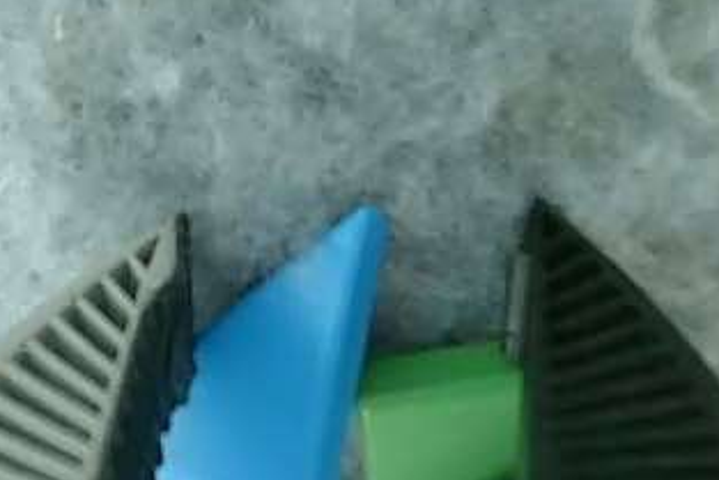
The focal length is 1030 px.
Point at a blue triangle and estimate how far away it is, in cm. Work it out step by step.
Location: (253, 444)
Edges: (201, 339), (359, 370)
Size in the image = √((359 - 201)² + (370 - 339)²) = 161 px
True size ≈ 1.8 cm
Depth = focal length × true size / size in the image = 1030 × 1.8 / 161 = 11.5 cm
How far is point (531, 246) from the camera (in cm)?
11.0
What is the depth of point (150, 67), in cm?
11.0
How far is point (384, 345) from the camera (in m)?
0.12
